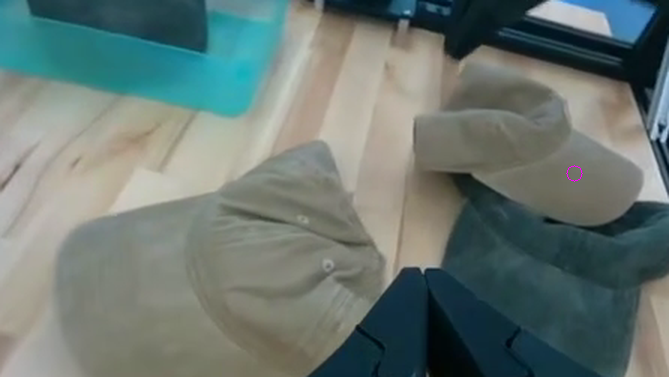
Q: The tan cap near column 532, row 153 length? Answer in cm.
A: Around 18.7cm
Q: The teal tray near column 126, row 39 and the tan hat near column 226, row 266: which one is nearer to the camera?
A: The tan hat
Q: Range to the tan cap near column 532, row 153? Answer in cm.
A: Around 40.0cm
